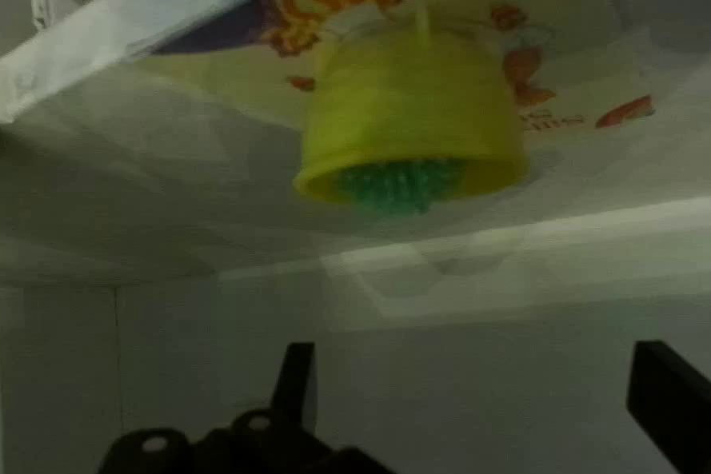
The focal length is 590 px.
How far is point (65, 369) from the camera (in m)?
0.748
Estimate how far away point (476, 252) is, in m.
0.517
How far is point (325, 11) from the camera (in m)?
0.128
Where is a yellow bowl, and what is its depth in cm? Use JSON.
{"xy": [416, 106], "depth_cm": 12.7}
